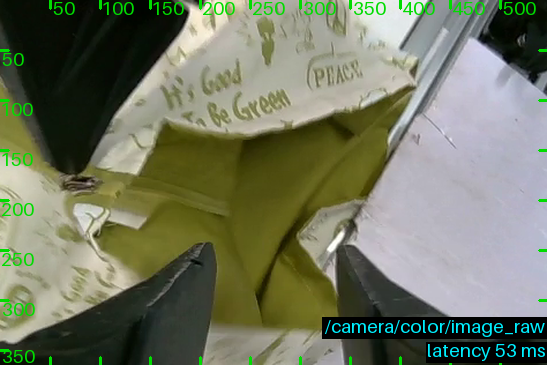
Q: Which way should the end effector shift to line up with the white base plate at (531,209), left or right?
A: right
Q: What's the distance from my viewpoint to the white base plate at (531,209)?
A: 40.2 cm
